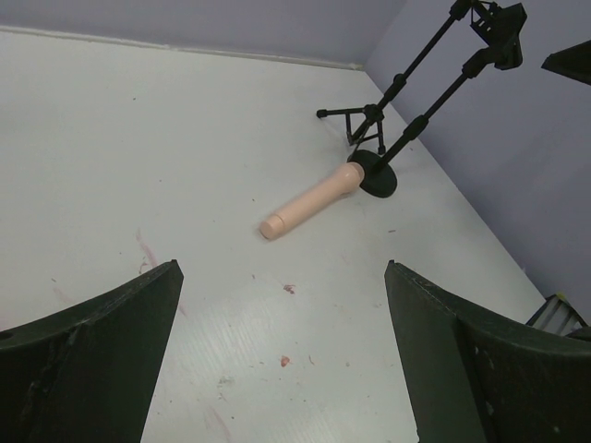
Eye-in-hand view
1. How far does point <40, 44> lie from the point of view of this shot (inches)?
19.5in.
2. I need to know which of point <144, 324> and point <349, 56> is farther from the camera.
Point <349, 56>.
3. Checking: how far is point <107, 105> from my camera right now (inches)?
19.4in.
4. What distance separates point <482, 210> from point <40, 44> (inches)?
35.4in.
